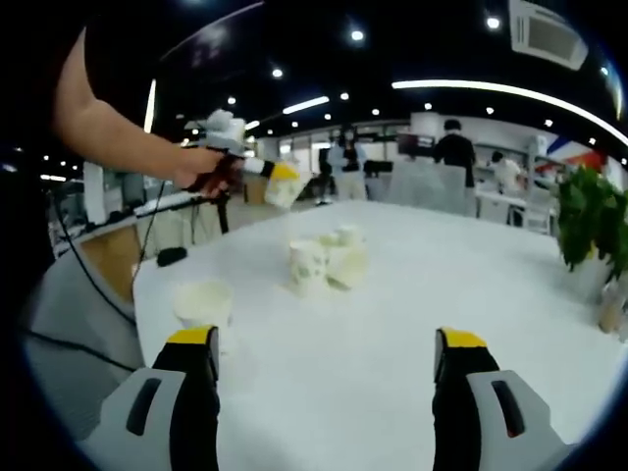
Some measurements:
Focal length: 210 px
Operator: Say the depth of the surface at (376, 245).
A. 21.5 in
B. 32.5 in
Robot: A
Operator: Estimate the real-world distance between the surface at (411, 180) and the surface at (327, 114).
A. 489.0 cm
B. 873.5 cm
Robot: A
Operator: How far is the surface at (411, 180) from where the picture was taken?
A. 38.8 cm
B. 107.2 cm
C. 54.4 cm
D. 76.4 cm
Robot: B
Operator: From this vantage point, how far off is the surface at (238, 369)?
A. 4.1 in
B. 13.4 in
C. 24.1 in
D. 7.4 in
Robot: D
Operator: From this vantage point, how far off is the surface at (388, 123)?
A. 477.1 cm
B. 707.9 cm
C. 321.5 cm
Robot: A
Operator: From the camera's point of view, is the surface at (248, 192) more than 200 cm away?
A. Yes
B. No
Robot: A
